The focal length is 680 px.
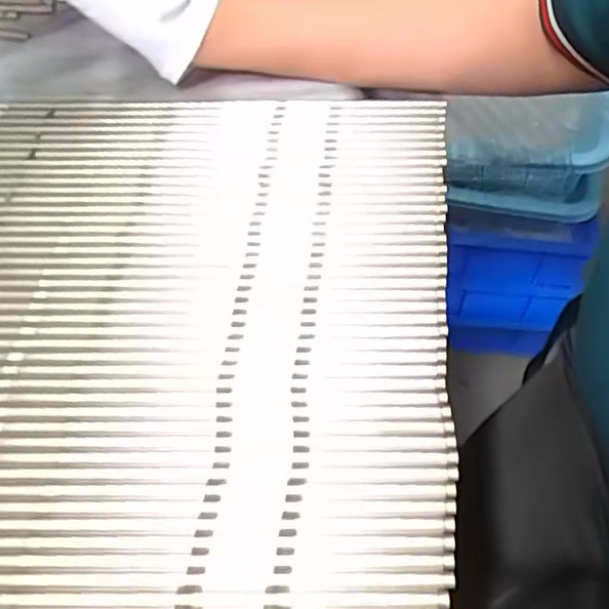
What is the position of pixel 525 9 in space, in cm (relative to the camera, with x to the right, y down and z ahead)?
(11.3, -15.0, 32.3)

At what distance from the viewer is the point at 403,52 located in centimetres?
34.0

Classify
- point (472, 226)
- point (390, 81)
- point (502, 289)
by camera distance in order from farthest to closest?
point (502, 289) → point (472, 226) → point (390, 81)

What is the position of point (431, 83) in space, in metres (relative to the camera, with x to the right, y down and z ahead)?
(0.071, -0.124, 0.363)

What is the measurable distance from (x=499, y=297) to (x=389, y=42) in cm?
64.4

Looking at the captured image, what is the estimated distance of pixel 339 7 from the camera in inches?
12.83

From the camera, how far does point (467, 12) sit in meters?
0.325

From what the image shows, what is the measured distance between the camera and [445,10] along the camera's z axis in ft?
1.070

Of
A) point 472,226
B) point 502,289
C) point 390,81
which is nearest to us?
point 390,81

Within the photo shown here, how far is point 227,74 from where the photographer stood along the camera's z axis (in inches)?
14.66

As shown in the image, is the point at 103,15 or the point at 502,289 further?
the point at 502,289

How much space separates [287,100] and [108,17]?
0.097 metres

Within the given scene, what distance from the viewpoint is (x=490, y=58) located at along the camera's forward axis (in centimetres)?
34.1

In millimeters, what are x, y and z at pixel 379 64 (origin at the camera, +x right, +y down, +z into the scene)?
(40, -129, 349)

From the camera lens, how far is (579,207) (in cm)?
73.9

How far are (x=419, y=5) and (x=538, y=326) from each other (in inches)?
28.51

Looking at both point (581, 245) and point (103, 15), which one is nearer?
point (103, 15)

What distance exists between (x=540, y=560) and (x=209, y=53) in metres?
0.318

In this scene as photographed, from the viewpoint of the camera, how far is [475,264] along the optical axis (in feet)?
2.835

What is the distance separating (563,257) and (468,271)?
0.123 m

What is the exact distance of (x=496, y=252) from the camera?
837 mm

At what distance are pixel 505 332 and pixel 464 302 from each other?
0.102 meters

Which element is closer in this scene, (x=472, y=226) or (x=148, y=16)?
(x=148, y=16)
